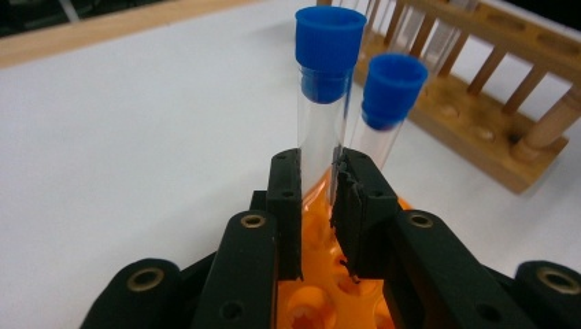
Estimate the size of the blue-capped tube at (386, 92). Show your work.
True span ≈ 3.0 cm
Edge pixels: (360, 149), (405, 55)
Span in pixels = √((405 − 360)² + (149 − 55)²) = 104 px
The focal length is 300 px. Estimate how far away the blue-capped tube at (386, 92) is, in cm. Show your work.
Distance = focal length × true span / span in pixels = 300 × 3.0 / 104 = 8.7 cm
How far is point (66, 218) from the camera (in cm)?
17.3
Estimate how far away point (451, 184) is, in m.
0.206
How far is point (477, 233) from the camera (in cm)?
18.3
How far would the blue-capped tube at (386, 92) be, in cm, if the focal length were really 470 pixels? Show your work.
Distance = focal length × true span / span in pixels = 470 × 3.0 / 104 = 13.6 cm
